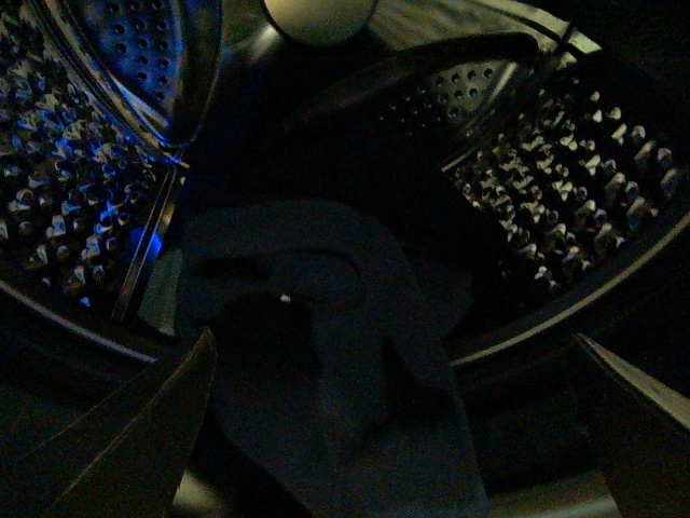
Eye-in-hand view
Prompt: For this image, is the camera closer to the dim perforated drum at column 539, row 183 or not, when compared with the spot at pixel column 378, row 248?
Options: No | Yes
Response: No

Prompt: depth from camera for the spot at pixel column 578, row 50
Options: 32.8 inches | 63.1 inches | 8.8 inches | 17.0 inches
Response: 17.0 inches

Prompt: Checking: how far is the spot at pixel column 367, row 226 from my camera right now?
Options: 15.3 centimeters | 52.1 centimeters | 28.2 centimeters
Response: 28.2 centimeters

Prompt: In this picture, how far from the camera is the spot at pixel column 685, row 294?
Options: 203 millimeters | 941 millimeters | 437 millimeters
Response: 203 millimeters

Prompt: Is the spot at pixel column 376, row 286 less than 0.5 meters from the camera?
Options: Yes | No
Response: Yes

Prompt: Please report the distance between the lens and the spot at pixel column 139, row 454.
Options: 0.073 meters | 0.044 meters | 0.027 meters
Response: 0.073 meters

